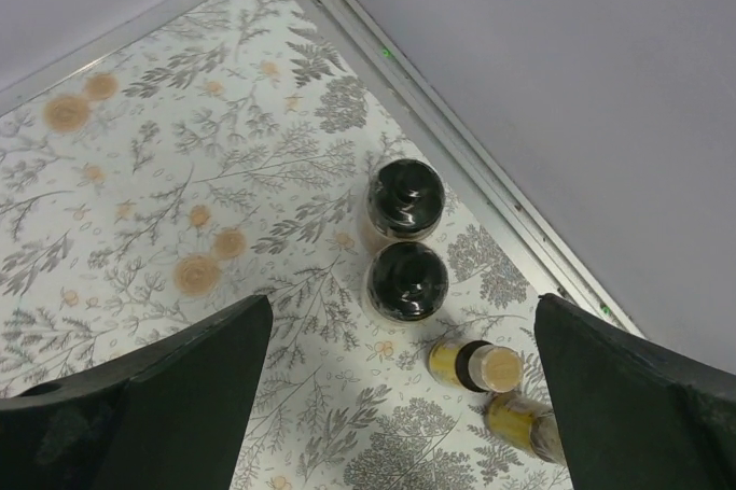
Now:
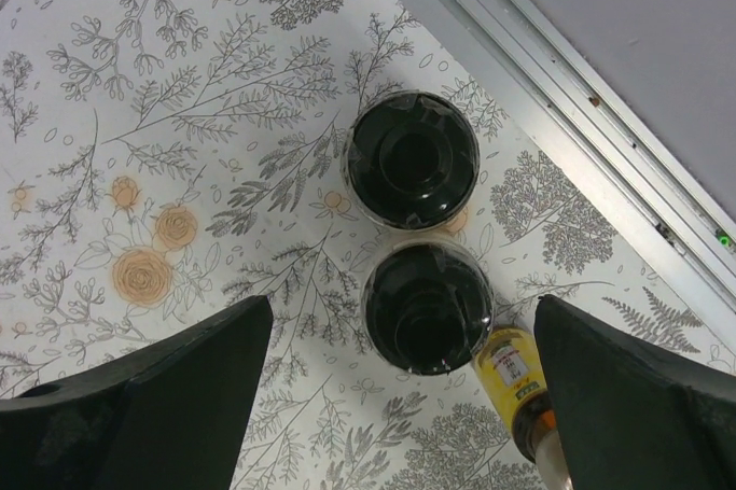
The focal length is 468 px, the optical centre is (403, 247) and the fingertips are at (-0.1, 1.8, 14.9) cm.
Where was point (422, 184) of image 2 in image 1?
[417, 198]
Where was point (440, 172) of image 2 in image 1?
[427, 191]
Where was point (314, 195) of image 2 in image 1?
[330, 234]
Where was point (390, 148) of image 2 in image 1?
[401, 177]
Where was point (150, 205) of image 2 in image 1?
[215, 226]
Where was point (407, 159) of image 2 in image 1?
[411, 182]
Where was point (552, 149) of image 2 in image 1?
[489, 228]
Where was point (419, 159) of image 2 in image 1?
[416, 183]
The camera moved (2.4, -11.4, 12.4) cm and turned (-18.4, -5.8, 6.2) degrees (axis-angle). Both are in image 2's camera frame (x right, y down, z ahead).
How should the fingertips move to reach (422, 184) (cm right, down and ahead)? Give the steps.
Same point in image 1: (417, 198)
Lens distortion: small
With the camera's turn undone = (417, 198) rotated by (18.4, 5.8, -6.2) degrees = (454, 30)
Shift in y = 30 - 184 = -154 px
Pixels from centre = 30 - 247 = -217 px
Depth = (focal length * move down - pixels from centre * move ahead) / shift = (468 * (-11.4) - (-217) * 12.4) / (-154) = (-5335.2 - (-2690.8)) / (-154) = -2644.4 / (-154) = 17.2 cm
Right of the camera = (x - centre x) * depth / focal length = (422 - 403) * 17.2 / 468 = 0.7 cm
Down from the camera = (y - centre y) * depth / focal length = (184 - 247) * 17.2 / 468 = -2.3 cm
From the fingertips = (right, down, depth) - fingertips = (0.7, -2.3, 17.2) - (-0.1, 1.8, 14.9) = (0.8, -4.1, 2.3) cm
Would the fingertips close on that exact spot? no
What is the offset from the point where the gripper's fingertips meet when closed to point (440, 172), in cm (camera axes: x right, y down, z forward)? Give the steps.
Same point in image 1: (427, 191)
Lens distortion: small
With the camera's turn undone = (427, 191) rotated by (18.4, 5.8, -6.2) degrees = (464, 20)
Shift in y = 20 - 172 = -152 px
Pixels from centre = 20 - 247 = -227 px
Depth = (focal length * move down - pixels from centre * move ahead) / shift = (468 * (-11.4) - (-227) * 12.4) / (-152) = (-5335.2 - (-2814.8)) / (-152) = -2520.4 / (-152) = 16.6 cm
Right of the camera = (x - centre x) * depth / focal length = (440 - 403) * 16.6 / 468 = 1.3 cm
Down from the camera = (y - centre y) * depth / focal length = (172 - 247) * 16.6 / 468 = -2.7 cm
From the fingertips = (right, down, depth) - fingertips = (1.3, -2.7, 16.6) - (-0.1, 1.8, 14.9) = (1.4, -4.5, 1.7) cm
Would the fingertips close on that exact spot? no
